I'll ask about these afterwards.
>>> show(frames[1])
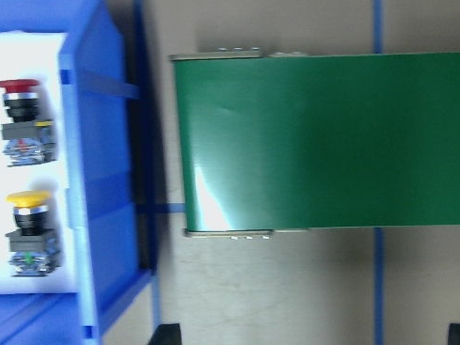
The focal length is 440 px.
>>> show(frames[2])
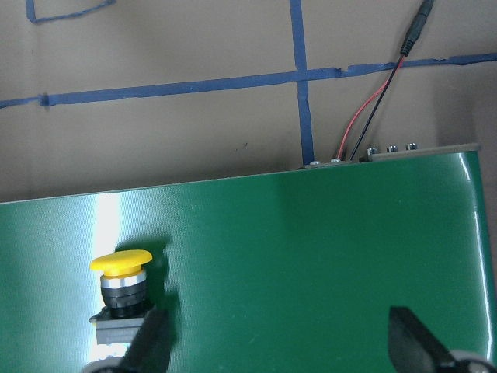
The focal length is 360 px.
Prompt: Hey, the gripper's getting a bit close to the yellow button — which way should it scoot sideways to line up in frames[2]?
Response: Left.

